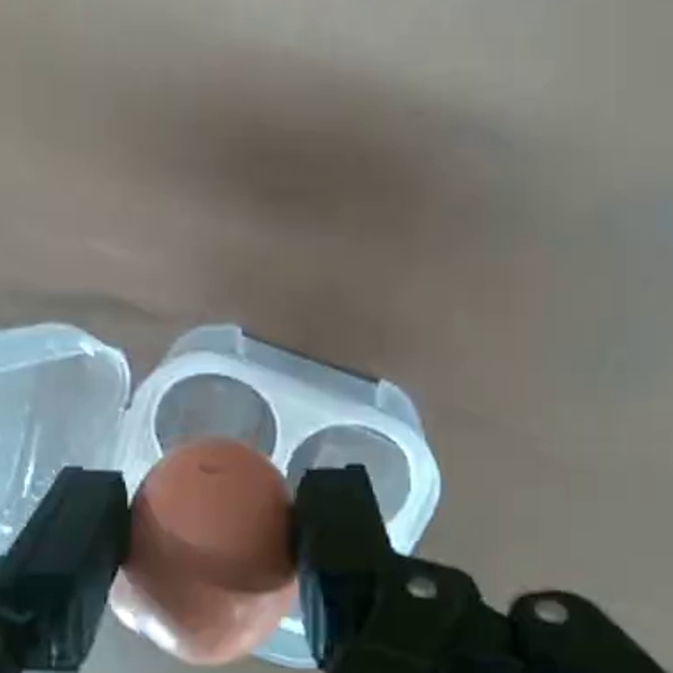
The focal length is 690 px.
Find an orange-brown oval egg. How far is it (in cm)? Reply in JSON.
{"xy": [211, 539], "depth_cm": 12.6}
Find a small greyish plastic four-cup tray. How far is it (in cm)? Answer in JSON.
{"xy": [287, 410], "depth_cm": 21.5}
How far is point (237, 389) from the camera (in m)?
0.23
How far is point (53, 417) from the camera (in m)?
0.22
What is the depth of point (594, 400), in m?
0.24
